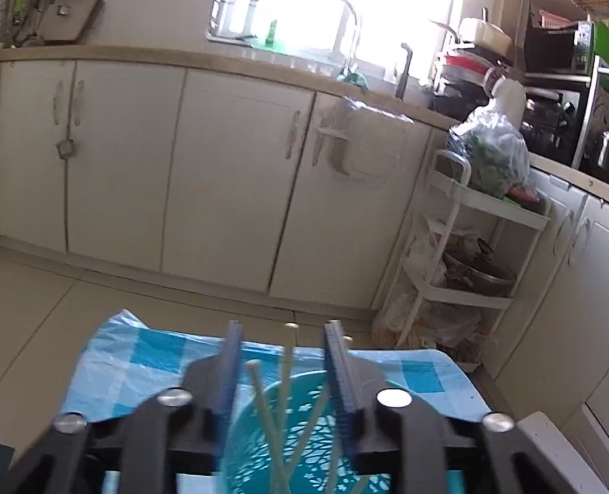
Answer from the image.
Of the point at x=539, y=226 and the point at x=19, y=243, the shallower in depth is the point at x=539, y=226.
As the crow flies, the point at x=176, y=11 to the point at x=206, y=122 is 77 cm.
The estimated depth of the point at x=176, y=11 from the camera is 119 cm.
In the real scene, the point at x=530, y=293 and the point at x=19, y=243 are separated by 181 cm, point to point.
